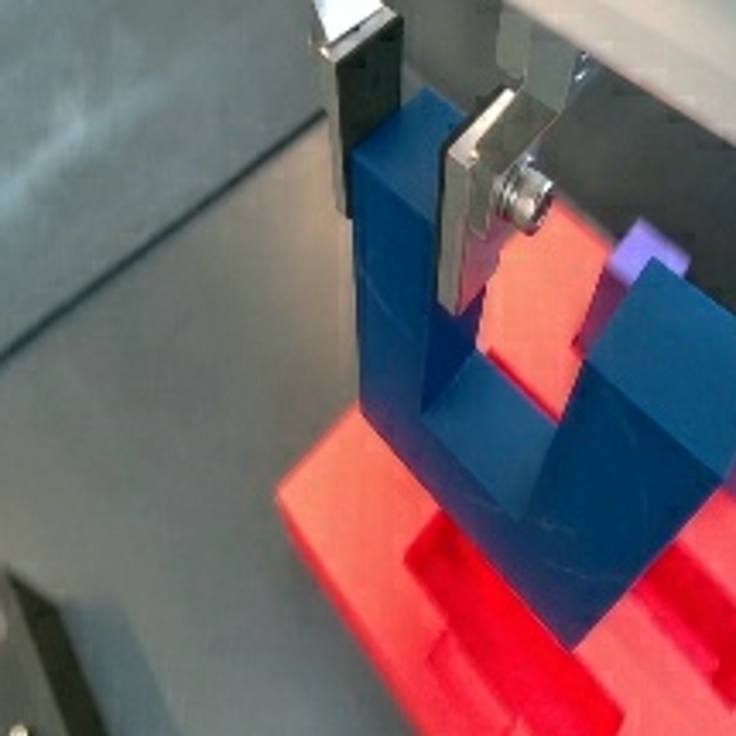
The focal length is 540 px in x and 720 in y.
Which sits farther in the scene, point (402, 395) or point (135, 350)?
point (135, 350)

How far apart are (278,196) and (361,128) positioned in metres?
0.313

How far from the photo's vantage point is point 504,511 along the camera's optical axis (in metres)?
0.164

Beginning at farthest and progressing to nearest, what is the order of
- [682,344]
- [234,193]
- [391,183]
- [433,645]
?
[234,193] → [433,645] → [391,183] → [682,344]

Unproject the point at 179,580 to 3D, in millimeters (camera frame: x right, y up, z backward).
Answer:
(-109, -92, -316)

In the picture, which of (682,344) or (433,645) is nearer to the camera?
(682,344)

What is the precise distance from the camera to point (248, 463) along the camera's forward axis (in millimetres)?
344

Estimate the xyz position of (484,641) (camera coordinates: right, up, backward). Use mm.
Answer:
(61, -108, -281)

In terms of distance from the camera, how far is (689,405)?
10.3 cm

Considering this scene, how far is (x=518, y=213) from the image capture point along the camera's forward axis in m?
0.108

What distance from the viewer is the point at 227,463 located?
344 millimetres

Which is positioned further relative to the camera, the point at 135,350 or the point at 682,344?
the point at 135,350

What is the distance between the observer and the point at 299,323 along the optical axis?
0.386m

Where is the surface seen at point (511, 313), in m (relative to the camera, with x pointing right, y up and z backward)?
(0.086, 0.025, -0.317)

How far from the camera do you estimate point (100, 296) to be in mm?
404

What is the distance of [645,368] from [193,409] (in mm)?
309

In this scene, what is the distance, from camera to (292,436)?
350 mm

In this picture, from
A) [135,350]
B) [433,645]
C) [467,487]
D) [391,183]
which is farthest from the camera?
[135,350]

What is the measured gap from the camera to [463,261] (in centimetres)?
12.2

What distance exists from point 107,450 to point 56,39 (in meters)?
0.230

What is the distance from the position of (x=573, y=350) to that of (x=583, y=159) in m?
0.160

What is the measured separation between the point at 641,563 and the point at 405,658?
0.143 meters

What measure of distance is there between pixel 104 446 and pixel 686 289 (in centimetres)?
34.3
